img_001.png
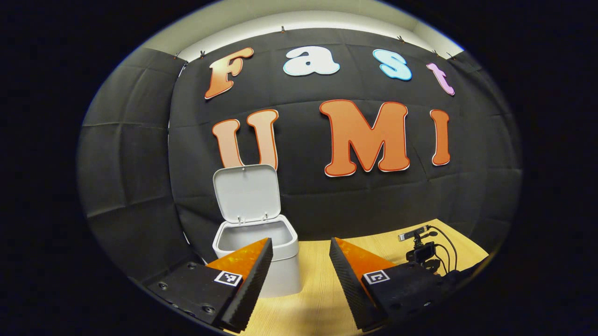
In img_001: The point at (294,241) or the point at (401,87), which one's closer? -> the point at (294,241)
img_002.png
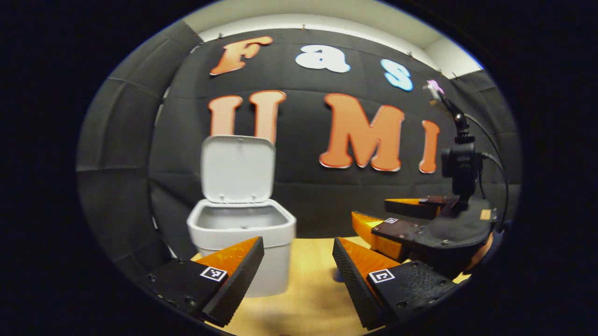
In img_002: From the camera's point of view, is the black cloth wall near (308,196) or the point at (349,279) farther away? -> the black cloth wall near (308,196)
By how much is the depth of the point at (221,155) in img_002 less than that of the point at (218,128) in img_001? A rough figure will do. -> 25 centimetres
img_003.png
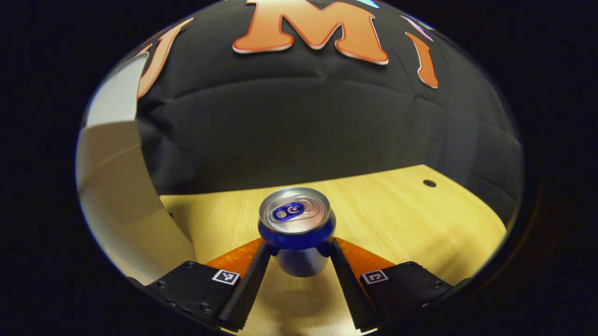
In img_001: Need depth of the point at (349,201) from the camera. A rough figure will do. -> 61 centimetres
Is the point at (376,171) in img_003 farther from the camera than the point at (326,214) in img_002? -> no
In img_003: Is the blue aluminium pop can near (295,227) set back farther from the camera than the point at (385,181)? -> no
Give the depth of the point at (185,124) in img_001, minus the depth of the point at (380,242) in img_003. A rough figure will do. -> 37 centimetres
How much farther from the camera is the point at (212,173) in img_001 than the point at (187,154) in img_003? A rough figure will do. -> 37 centimetres
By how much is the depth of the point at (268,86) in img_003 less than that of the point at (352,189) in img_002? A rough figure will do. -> 34 centimetres
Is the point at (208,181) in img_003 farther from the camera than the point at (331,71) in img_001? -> no
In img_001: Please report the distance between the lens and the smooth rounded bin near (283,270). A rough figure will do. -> 33 centimetres
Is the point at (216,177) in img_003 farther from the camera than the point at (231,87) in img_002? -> no
